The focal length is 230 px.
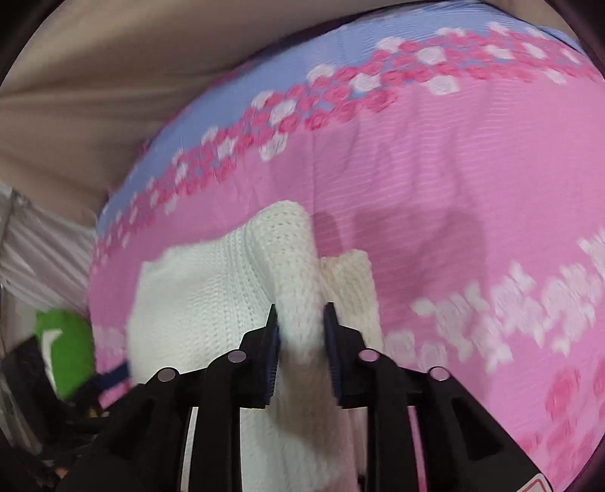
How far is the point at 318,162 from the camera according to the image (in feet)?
0.66

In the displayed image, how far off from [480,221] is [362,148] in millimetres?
114

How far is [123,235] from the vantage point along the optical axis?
1.364 feet

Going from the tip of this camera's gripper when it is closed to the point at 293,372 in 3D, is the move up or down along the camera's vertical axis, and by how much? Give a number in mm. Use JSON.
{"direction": "down", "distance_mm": 22}

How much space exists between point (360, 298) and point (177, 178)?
0.35 metres

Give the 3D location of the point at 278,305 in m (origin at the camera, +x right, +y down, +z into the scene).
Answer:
(-0.012, 0.025, 0.113)

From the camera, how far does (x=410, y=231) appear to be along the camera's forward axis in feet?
0.49

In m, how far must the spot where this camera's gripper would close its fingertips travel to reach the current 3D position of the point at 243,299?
0.05

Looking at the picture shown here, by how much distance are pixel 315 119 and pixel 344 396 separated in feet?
0.80

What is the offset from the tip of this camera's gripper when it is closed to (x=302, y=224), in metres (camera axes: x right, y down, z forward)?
(-0.002, -0.054, 0.006)

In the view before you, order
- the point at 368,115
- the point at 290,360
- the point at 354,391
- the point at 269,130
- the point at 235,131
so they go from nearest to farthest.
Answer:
the point at 354,391 < the point at 290,360 < the point at 368,115 < the point at 269,130 < the point at 235,131

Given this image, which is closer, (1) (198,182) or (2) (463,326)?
(2) (463,326)

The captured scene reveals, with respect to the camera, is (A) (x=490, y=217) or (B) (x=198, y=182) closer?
(A) (x=490, y=217)

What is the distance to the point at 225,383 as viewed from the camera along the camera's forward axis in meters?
0.06

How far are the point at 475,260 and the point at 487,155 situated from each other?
87 mm

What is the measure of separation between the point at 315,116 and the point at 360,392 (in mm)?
246

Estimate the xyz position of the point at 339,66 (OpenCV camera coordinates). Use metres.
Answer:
(0.045, -0.237, 0.224)

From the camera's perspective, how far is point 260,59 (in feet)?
1.17

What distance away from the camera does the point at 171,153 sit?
0.38 metres

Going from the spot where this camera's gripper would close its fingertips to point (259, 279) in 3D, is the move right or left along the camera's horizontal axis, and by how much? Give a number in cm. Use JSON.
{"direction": "left", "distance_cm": 2.9}

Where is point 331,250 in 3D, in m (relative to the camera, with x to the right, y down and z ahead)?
(0.021, -0.003, 0.174)

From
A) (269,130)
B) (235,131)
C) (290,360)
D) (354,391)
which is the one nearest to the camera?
(354,391)

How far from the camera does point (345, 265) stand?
15.2 centimetres

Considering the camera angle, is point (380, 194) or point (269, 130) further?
point (269, 130)

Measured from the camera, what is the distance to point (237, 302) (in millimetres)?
152

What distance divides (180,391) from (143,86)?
24.35 inches

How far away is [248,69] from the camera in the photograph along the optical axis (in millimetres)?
368
